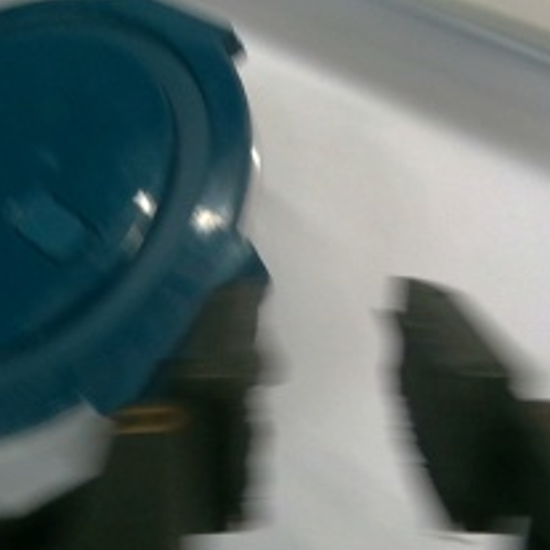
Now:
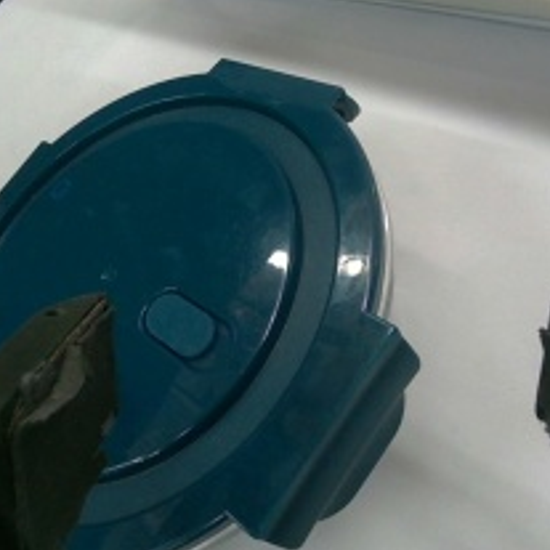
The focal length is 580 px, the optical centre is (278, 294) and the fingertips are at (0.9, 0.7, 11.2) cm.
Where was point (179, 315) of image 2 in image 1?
[46, 212]
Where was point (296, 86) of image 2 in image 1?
[188, 18]
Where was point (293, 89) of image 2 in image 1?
[185, 20]
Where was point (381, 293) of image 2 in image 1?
[243, 217]
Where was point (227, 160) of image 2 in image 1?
[112, 79]
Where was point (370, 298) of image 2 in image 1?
[233, 221]
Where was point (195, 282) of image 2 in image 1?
[66, 186]
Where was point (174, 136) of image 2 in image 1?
[60, 48]
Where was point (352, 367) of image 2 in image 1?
[209, 279]
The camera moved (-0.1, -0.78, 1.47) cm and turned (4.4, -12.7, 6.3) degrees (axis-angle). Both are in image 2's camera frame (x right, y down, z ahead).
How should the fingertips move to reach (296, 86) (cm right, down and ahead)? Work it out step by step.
Same point in image 1: (188, 18)
Lens distortion: small
With the camera's turn undone = (188, 18) rotated by (-4.4, 12.7, -6.3) degrees = (292, 78)
Parallax in y = 78 - 86 = -8 px, too small to triangulate
Depth: about 16.1 cm
Right of the camera = (x - centre x) * depth / focal length = (296 - 278) * 16.1 / 580 = 0.5 cm
Down from the camera = (y - centre y) * depth / focal length = (86 - 294) * 16.1 / 580 = -5.8 cm
Offset = (right, down, depth) - fingertips = (0.5, -5.8, 16.1) - (0.9, 0.7, 11.2) = (-0.4, -6.5, 4.9) cm
Would the fingertips close on that exact spot? no
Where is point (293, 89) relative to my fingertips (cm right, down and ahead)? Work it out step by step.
Same point in image 1: (185, 20)
Lens distortion: small
With the camera's turn undone = (185, 20) rotated by (-4.4, 12.7, -6.3) degrees = (289, 81)
Parallax in y = 81 - 89 = -8 px, too small to triangulate
Depth: about 16.1 cm
Right of the camera = (x - centre x) * depth / focal length = (293 - 278) * 16.1 / 580 = 0.4 cm
Down from the camera = (y - centre y) * depth / focal length = (89 - 294) * 16.1 / 580 = -5.7 cm
Offset = (right, down, depth) - fingertips = (0.4, -5.7, 16.1) - (0.9, 0.7, 11.2) = (-0.5, -6.4, 4.9) cm
Would the fingertips close on that exact spot? no
